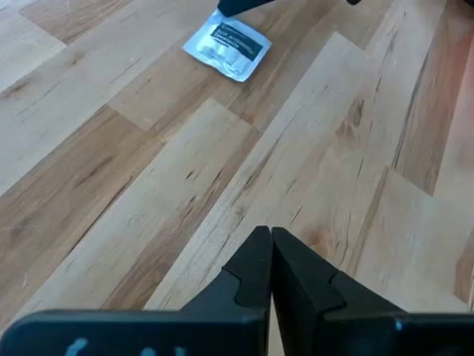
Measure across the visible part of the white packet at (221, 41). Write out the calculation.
Real span ≈ 5.1 cm
Edges: (199, 28), (257, 63)
Apparent span = √((257 - 199)² + (63 - 28)²) = 68 px
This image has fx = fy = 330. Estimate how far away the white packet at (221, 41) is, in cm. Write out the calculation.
Distance from the camera = focal length · real span / apparent span = 330 · 5.1 / 68 = 24.7 cm
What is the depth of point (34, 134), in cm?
18.0
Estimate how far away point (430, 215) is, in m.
0.245
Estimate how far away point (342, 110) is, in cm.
26.2
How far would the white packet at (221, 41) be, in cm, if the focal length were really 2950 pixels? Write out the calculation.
Distance from the camera = focal length · real span / apparent span = 2950 · 5.1 / 68 = 221.2 cm
